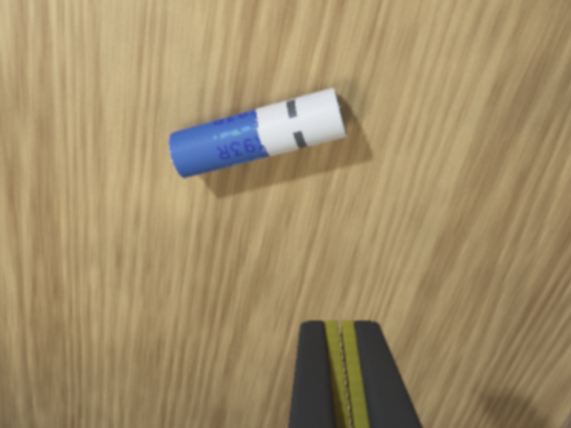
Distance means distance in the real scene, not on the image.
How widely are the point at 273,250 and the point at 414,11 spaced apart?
0.299 feet

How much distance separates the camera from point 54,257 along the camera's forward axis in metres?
0.206

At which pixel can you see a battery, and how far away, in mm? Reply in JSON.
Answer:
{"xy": [257, 134], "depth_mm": 162}

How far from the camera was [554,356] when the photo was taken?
0.230 meters

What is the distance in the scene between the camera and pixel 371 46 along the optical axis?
16.1 cm

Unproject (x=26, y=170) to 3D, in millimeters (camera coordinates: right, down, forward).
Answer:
(-83, -14, 185)

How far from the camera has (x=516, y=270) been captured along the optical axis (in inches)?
8.13

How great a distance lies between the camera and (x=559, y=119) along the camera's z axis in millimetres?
173

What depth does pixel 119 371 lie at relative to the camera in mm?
239

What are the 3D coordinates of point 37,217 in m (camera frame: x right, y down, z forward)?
(-0.084, 0.001, 0.196)

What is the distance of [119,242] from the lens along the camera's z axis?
7.94 inches

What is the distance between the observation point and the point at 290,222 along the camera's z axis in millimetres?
196
